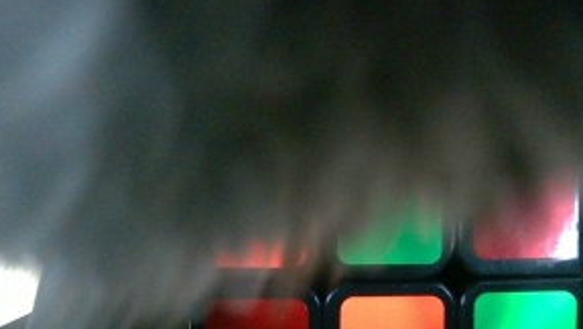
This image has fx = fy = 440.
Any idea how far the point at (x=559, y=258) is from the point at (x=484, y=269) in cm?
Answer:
1.2 centimetres
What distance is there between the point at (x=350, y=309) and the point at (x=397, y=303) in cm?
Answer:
0.7 centimetres
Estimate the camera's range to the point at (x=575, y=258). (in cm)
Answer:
6.5 centimetres
